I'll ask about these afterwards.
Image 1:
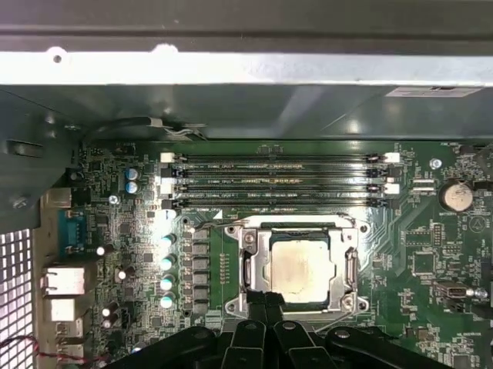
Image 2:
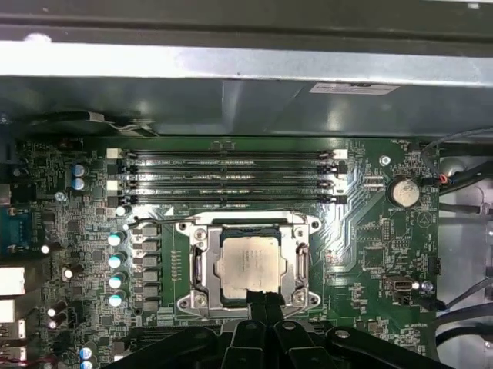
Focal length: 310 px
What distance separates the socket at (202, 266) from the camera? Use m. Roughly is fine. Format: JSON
{"answer_m": 0.21}

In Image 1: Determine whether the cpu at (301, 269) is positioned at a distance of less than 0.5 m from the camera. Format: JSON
{"answer": true}

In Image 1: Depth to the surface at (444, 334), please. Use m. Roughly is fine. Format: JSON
{"answer_m": 0.22}

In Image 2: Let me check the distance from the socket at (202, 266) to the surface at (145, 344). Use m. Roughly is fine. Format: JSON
{"answer_m": 0.07}

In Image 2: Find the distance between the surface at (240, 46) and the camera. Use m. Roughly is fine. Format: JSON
{"answer_m": 0.07}

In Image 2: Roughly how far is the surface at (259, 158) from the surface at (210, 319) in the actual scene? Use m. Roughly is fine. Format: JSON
{"answer_m": 0.12}

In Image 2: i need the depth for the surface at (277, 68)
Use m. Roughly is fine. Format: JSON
{"answer_m": 0.07}

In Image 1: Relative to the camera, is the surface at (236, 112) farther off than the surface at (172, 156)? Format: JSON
{"answer": false}

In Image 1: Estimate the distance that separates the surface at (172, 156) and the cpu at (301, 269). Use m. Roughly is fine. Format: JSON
{"answer_m": 0.12}

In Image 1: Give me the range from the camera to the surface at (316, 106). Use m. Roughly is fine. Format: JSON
{"answer_m": 0.13}

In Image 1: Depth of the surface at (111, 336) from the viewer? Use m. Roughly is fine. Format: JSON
{"answer_m": 0.22}

